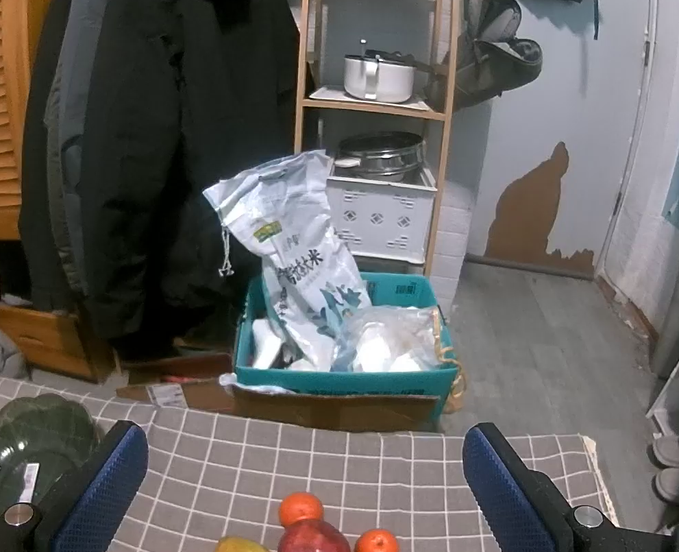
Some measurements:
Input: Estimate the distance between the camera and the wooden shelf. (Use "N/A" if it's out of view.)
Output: 30.2 in.
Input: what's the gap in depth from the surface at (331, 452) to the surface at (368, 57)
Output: 12.0 in.
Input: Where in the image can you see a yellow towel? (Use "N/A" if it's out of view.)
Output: N/A
